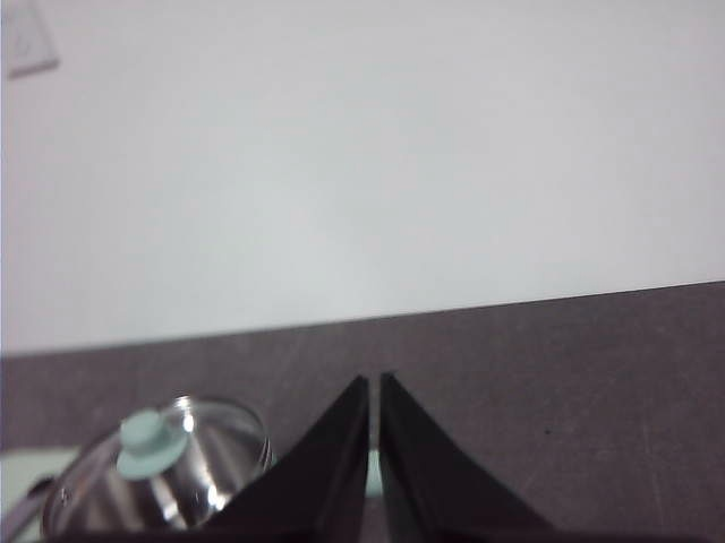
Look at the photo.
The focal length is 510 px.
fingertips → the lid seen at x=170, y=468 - 326 mm
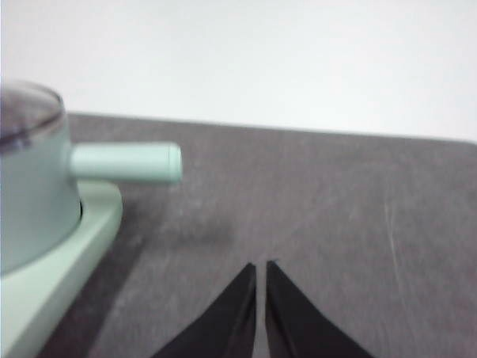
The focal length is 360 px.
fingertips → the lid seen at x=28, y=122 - 196 mm
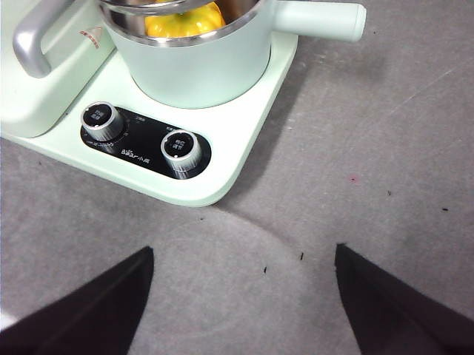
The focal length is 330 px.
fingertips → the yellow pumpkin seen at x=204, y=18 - 267 mm
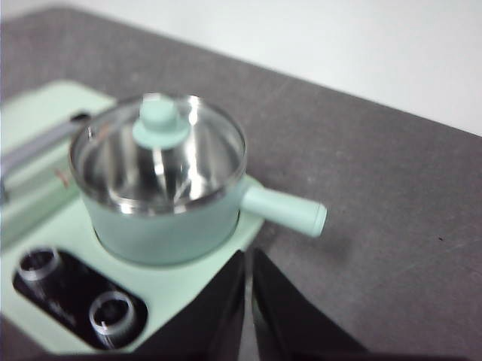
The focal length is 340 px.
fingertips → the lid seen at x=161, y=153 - 214 mm
